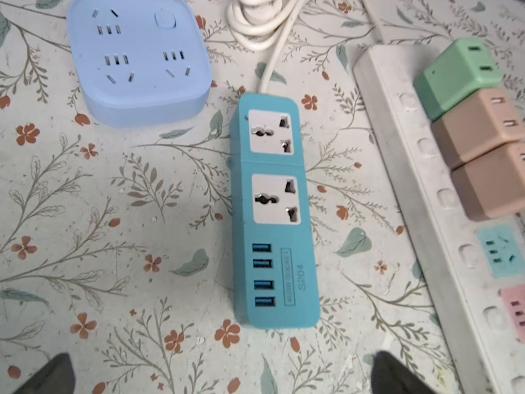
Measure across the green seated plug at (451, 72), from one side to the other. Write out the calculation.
Actual span ≈ 3.9 cm
Opposite edges: (441, 53), (466, 98)
Span in the image = √((466 - 441)² + (98 - 53)²) = 51 px
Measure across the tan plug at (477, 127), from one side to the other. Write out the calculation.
Actual span ≈ 4.1 cm
Opposite edges: (465, 98), (488, 152)
Span in the image = √((488 - 465)² + (152 - 98)²) = 59 px
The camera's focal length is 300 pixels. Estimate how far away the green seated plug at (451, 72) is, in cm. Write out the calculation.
Distance = focal length × actual span / span in the image = 300 × 3.9 / 51 = 22.9 cm
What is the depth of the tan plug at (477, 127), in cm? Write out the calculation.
Distance = focal length × actual span / span in the image = 300 × 4.1 / 59 = 20.8 cm
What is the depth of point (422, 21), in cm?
34.6
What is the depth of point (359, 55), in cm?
31.1
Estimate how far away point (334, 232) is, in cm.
24.3
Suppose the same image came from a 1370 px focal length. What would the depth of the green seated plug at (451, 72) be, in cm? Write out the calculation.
Distance = focal length × actual span / span in the image = 1370 × 3.9 / 51 = 104.8 cm
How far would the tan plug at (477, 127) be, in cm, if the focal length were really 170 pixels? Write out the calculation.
Distance = focal length × actual span / span in the image = 170 × 4.1 / 59 = 11.8 cm
